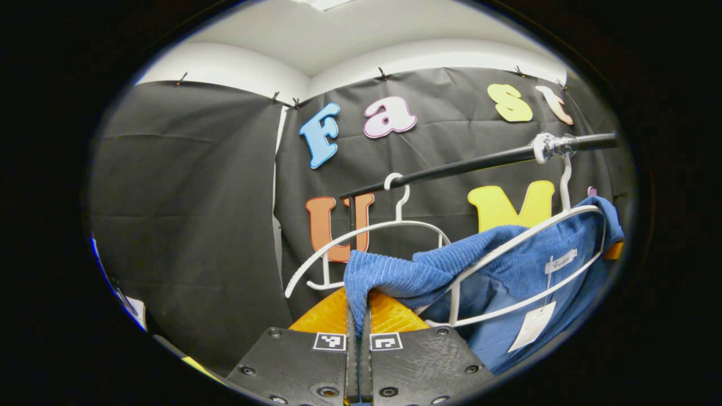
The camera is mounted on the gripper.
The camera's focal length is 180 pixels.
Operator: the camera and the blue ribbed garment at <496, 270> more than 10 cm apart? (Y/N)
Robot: Y
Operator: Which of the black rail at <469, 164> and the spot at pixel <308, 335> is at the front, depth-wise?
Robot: It's the spot at pixel <308, 335>.
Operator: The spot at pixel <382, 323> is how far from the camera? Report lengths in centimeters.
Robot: It's about 8.1 cm away.
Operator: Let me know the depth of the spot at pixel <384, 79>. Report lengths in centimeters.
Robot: I'd say 62.8 cm.
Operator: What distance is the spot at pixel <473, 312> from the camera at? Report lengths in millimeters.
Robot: The depth is 128 mm.
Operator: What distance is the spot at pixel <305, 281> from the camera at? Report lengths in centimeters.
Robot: 67.9 cm, roughly.
